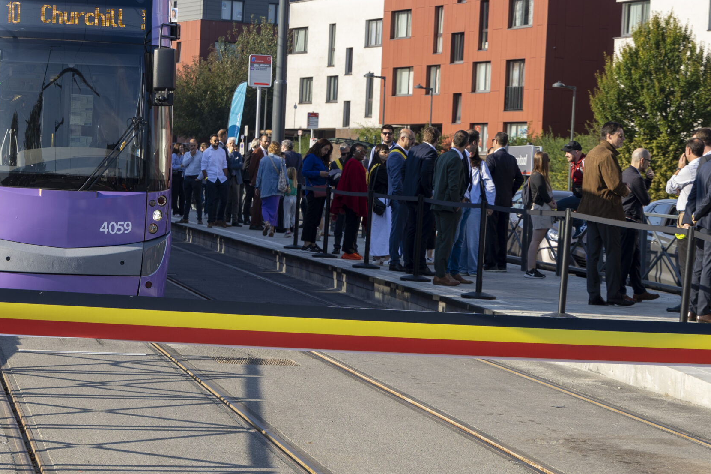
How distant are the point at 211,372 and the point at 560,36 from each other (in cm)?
5566

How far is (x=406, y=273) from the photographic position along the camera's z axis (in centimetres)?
1842

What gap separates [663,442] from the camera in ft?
29.2

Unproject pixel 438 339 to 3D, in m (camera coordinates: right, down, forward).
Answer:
(0.35, 0.44, 5.88)

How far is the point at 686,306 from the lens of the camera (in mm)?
12189

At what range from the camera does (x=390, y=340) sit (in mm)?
5825

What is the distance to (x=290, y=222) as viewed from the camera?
2724 centimetres

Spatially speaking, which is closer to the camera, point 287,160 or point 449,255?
point 449,255

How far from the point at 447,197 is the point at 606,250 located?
7.09 feet

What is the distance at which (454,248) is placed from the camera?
18.1 meters

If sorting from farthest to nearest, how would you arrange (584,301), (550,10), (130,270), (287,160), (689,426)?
(550,10), (287,160), (584,301), (130,270), (689,426)

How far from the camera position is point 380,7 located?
7707 cm

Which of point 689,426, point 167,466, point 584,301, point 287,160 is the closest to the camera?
point 167,466

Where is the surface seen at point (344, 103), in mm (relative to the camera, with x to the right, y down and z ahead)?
(-639, -7677, 79979)

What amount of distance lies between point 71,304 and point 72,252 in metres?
7.07

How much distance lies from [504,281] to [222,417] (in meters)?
9.76

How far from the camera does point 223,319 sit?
572 cm

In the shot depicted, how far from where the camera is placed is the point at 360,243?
24.8m

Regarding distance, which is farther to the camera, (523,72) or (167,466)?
(523,72)

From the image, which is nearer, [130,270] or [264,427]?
[264,427]

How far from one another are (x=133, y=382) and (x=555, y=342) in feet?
16.1

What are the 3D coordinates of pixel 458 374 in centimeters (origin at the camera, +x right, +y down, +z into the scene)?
(85, 114, 1142)

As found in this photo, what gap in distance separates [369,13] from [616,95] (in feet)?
81.7
